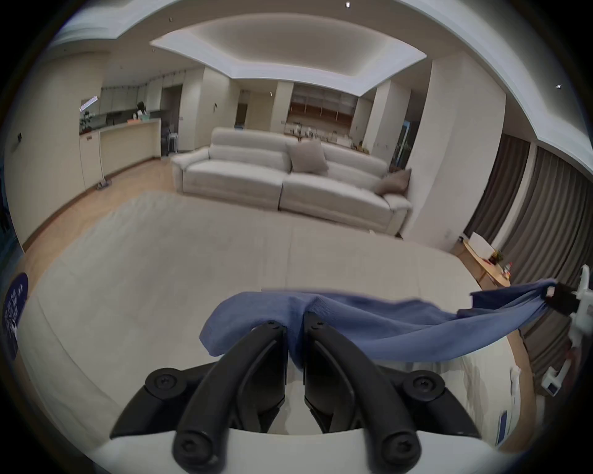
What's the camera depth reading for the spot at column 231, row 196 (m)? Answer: 1.71
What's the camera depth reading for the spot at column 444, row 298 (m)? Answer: 0.49
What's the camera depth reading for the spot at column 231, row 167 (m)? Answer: 1.76
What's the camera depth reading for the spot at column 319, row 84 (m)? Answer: 3.69
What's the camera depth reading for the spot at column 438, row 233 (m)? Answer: 1.54
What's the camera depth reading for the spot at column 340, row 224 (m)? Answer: 1.76
